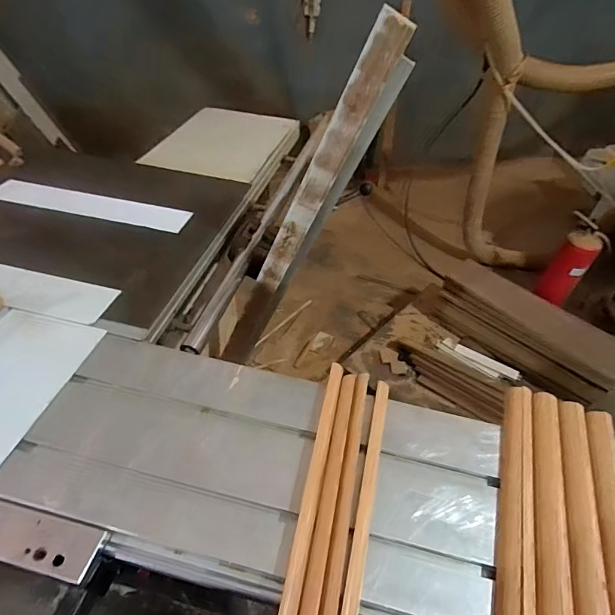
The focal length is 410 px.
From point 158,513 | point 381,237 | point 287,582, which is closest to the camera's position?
point 287,582

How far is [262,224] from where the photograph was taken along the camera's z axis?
1.262 meters

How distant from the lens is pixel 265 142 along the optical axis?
163.4cm

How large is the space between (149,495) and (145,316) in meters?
0.404

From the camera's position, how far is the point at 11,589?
108.4 cm

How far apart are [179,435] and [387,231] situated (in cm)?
212.7

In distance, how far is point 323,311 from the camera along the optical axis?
2116 mm

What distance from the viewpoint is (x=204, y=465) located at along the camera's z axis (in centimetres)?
67.2

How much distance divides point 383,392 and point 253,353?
121.2 centimetres

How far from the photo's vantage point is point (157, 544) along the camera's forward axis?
59.4 centimetres

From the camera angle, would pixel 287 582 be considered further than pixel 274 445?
No

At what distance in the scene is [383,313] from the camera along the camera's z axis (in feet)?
7.231

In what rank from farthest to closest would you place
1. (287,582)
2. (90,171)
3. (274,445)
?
(90,171) > (274,445) > (287,582)

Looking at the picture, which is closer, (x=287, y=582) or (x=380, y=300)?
(x=287, y=582)

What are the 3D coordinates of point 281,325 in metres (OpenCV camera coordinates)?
(-0.132, 0.099, 2.071)

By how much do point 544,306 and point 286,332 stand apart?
3.866ft

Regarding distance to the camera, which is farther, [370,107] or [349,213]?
[349,213]

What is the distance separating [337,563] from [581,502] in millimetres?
425

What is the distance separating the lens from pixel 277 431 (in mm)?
732

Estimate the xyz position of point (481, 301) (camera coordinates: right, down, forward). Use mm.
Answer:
(790, -20, 1843)

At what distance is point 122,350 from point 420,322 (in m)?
1.437

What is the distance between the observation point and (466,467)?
68.6cm

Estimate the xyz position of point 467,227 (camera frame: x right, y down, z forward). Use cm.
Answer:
(87.2, -42.5, 225.3)
